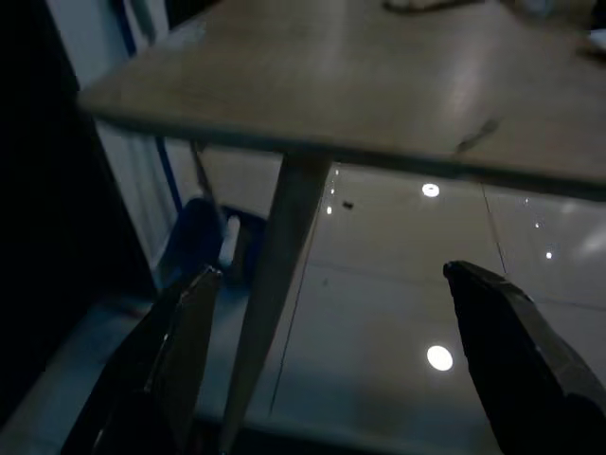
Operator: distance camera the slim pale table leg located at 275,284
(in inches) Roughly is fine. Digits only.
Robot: 18
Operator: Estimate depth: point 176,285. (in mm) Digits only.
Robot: 92
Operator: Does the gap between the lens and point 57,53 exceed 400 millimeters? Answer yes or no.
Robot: Yes.
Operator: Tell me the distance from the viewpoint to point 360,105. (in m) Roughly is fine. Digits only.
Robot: 0.27
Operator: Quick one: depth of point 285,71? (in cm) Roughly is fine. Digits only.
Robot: 31
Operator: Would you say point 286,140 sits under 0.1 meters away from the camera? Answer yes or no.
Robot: No.
